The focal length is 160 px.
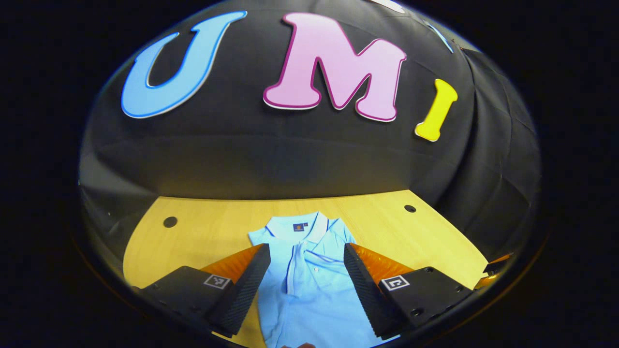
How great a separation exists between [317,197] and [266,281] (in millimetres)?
349

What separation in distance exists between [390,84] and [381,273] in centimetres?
44.2

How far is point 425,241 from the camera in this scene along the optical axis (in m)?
0.327

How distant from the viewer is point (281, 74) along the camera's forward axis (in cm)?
23.7

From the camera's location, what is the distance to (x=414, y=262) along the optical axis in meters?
0.266

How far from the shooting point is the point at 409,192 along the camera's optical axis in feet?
1.953

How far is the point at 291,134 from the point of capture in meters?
0.334

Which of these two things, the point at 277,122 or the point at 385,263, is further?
the point at 277,122

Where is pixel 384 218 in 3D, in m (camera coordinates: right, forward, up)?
(0.240, 0.436, -0.147)

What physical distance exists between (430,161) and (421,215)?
0.268m

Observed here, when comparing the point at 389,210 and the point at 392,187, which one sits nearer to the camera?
the point at 389,210

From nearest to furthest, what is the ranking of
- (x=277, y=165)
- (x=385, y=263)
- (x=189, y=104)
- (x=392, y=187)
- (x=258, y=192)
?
(x=385, y=263) < (x=189, y=104) < (x=277, y=165) < (x=258, y=192) < (x=392, y=187)

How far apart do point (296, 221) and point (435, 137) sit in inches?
24.97

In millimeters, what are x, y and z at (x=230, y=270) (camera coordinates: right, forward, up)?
(-53, 77, -72)

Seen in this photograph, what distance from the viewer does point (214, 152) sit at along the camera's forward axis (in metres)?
0.317

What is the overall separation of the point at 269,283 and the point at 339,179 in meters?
0.375

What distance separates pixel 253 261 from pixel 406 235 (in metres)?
0.442

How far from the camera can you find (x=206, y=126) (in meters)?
0.266

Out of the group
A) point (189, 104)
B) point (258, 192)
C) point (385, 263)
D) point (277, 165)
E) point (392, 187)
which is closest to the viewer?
point (385, 263)

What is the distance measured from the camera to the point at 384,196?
1.824 feet

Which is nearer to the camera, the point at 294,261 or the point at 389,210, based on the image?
the point at 294,261

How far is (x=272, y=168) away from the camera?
0.392 m

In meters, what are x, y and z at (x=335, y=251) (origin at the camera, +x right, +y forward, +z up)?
(0.066, 0.333, -0.205)
